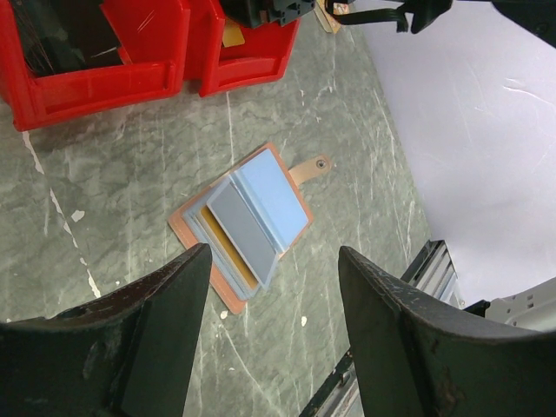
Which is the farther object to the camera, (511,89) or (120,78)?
(511,89)

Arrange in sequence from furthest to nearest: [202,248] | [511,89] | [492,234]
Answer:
[492,234], [511,89], [202,248]

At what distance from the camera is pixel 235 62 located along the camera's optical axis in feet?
0.993

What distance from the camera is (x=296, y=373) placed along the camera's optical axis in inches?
13.60

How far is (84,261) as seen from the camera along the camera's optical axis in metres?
0.227

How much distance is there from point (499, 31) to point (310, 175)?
1.437 ft

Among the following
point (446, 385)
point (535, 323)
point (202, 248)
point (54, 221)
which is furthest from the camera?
point (535, 323)

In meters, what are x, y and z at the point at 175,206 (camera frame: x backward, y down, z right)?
(-0.284, -0.004, -0.085)

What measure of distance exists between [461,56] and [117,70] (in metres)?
0.596

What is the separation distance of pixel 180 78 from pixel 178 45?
26mm

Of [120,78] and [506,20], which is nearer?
[120,78]

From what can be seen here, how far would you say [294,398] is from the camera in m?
0.336

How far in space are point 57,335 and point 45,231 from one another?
0.200 metres

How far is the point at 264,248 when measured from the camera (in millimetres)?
320

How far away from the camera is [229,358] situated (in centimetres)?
29.3

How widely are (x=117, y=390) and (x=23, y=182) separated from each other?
0.640 ft

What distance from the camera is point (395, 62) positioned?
0.659 metres

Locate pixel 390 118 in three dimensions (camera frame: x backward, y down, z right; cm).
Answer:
(-64.9, -17.6, 21.7)

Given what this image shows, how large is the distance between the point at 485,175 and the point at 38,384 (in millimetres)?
730

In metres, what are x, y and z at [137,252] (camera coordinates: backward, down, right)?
(-0.254, 0.031, -0.104)

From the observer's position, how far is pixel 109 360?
0.217ft

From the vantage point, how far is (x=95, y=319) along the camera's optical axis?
7.1cm

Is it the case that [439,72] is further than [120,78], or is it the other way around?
[439,72]
